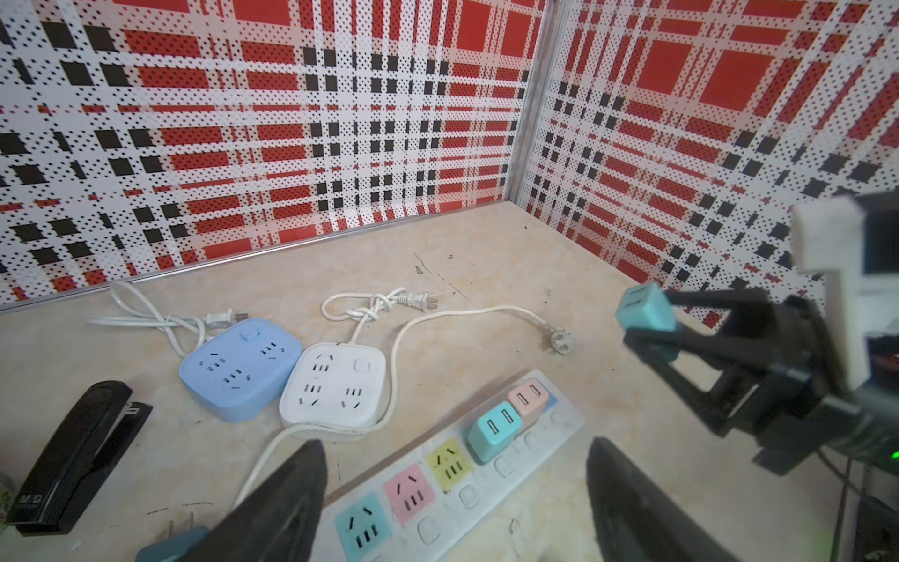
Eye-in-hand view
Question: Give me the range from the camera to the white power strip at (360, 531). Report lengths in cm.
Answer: 24.6 centimetres.

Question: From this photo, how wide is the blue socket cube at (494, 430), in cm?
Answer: 3.2 centimetres.

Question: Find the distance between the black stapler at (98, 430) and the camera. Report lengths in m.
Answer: 0.265 metres.

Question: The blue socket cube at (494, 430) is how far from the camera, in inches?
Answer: 11.0 inches.

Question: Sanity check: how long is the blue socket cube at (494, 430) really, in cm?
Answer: 5.1 centimetres.

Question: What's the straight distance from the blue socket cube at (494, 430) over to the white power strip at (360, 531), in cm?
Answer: 12.8 centimetres.

